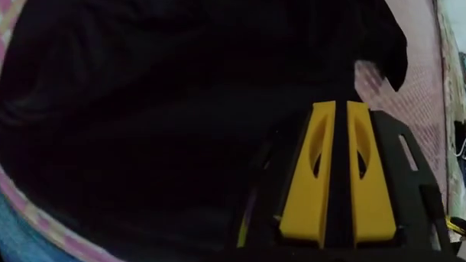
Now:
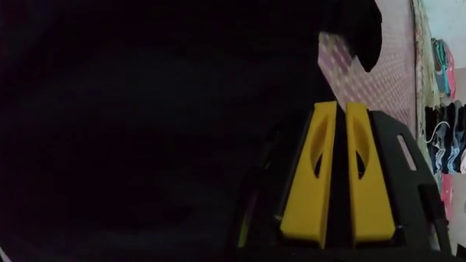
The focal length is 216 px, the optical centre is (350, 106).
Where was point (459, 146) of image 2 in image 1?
out of view
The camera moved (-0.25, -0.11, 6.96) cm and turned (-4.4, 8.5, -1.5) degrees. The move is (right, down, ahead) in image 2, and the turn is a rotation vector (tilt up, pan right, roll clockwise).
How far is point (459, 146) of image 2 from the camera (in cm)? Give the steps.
Match in image 1: out of view, so can't triangulate
Depth ≈ 108.0 cm
